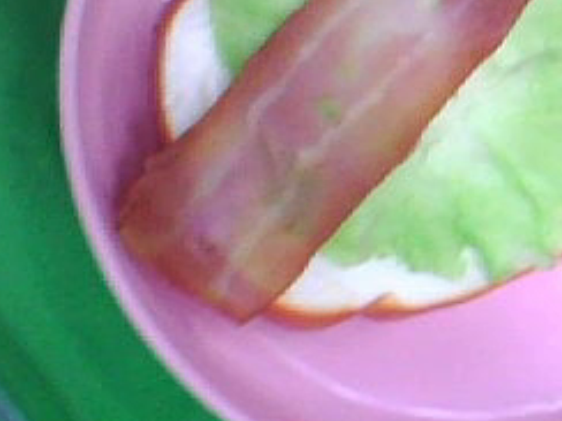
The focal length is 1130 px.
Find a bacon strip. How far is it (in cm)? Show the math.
Position in the image: (236, 203)
Opposite edges: (268, 42), (394, 163)
Size in the image = √((394 - 268)² + (163 - 42)²) = 175 px
Real size ≈ 4.3 cm
Depth = focal length · real size / size in the image = 1130 · 4.3 / 175 = 27.8 cm
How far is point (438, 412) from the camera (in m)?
0.299
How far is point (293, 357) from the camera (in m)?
0.294
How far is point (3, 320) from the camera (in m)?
0.290
